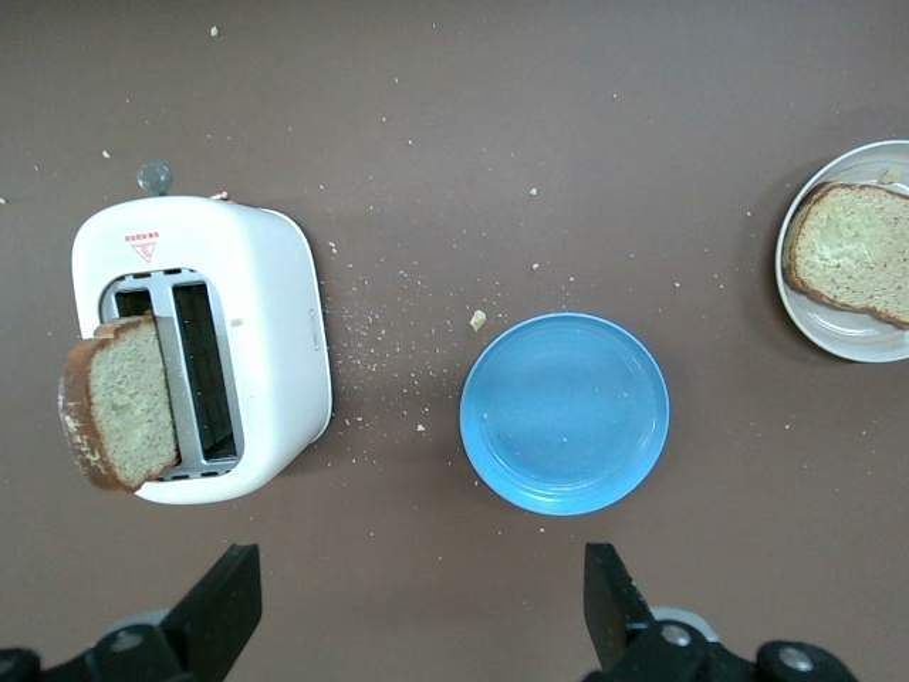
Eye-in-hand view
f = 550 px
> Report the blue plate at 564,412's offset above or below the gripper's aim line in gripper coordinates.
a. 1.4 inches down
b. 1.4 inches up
a
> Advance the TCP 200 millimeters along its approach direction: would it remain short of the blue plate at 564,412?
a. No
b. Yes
b
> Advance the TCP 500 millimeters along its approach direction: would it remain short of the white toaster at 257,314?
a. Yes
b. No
b
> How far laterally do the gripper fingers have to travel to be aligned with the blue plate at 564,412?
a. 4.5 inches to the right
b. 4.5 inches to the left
a
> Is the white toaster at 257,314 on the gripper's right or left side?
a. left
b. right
a
